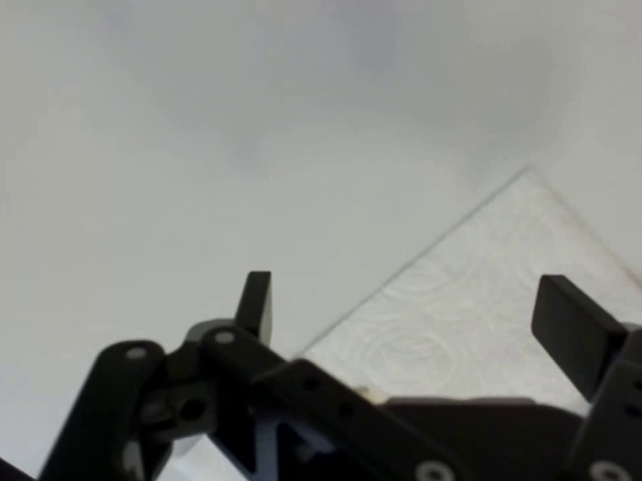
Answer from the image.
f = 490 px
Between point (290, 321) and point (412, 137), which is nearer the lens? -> point (412, 137)
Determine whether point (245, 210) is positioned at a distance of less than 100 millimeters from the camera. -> no
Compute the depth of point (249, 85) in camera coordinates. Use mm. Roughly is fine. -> 205
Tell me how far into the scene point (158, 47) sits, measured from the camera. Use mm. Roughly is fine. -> 199
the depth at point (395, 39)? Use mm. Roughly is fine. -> 194
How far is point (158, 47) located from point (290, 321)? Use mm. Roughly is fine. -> 147
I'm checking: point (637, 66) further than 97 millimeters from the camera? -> yes
